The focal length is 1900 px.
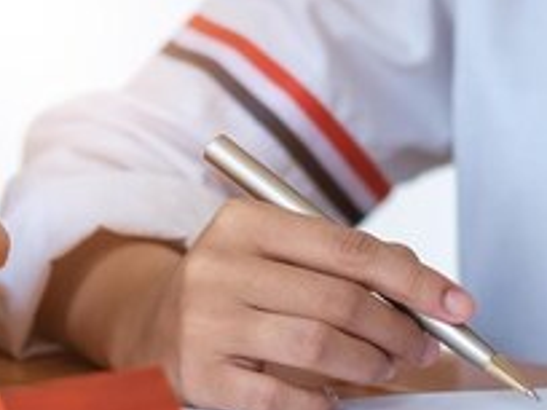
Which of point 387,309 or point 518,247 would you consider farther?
point 518,247

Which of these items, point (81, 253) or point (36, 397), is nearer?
point (36, 397)

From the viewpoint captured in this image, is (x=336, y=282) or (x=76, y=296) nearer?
(x=336, y=282)

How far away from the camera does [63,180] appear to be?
1150 mm

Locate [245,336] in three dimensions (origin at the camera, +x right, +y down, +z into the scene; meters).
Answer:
(-0.01, 0.06, 0.88)

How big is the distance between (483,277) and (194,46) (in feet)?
0.87

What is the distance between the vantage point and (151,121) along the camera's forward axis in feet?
4.13

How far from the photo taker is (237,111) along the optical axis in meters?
1.28

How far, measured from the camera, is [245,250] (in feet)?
2.99

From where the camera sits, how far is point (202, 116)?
1.26 m

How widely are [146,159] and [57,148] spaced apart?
0.19 feet

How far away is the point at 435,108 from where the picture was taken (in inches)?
55.1

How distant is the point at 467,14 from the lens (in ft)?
4.35

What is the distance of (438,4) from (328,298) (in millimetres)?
532

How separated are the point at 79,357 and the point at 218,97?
250mm

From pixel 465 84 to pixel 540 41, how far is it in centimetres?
7

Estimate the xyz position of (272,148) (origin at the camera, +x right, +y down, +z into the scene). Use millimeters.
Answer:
(-1, -38, 1299)

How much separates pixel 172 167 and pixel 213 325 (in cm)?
36

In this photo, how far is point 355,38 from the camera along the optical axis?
1.34 metres

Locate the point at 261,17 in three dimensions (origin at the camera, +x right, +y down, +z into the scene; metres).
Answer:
(-0.01, -0.13, 1.33)

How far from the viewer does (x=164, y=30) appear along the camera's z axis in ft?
10.8

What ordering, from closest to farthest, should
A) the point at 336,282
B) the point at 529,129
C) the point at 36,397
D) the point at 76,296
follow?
the point at 36,397 → the point at 336,282 → the point at 76,296 → the point at 529,129

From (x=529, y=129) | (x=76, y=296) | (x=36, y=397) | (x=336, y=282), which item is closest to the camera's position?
(x=36, y=397)
